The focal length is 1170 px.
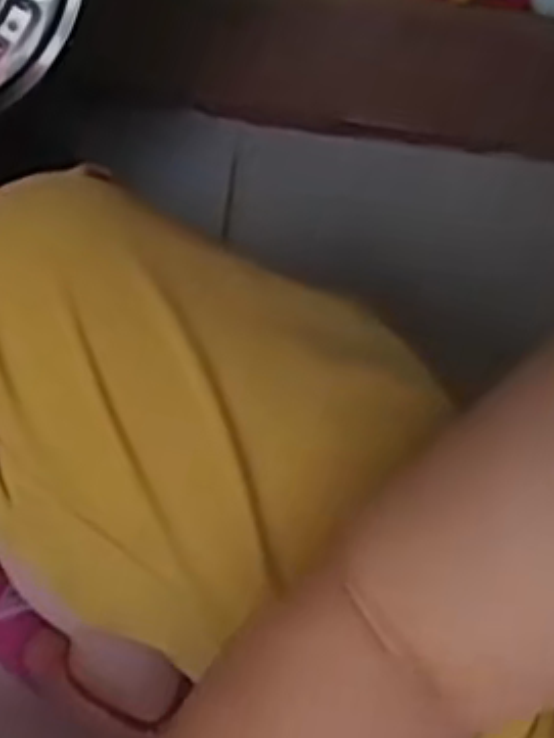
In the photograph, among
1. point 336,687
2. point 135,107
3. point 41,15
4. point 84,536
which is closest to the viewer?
point 336,687

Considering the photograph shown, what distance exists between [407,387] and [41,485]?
0.499ft

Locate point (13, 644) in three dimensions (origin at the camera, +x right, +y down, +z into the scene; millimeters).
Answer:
(-172, 180, 750)

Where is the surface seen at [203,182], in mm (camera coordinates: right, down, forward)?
(-66, -166, 1036)

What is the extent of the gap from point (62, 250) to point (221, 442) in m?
0.10

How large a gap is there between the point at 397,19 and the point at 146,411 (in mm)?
764

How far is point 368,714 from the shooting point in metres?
0.35

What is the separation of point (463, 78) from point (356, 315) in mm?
691

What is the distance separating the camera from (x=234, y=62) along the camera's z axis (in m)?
1.10

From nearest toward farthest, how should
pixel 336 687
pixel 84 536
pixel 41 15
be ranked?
pixel 336 687 → pixel 84 536 → pixel 41 15

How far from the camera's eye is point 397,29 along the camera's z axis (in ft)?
3.65

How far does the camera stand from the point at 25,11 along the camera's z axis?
74.1 cm

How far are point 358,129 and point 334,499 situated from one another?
0.62 metres

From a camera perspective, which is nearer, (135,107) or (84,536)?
(84,536)

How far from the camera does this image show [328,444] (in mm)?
454

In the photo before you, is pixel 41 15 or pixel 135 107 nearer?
pixel 41 15

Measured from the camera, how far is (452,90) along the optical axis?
113.0 centimetres

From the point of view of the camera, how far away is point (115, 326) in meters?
0.45

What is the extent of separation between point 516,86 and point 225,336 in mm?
746

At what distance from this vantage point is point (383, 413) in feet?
1.51

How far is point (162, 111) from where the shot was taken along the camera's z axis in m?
1.01

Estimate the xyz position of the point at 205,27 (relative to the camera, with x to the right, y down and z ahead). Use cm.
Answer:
(-6.7, -31.9, 108.9)
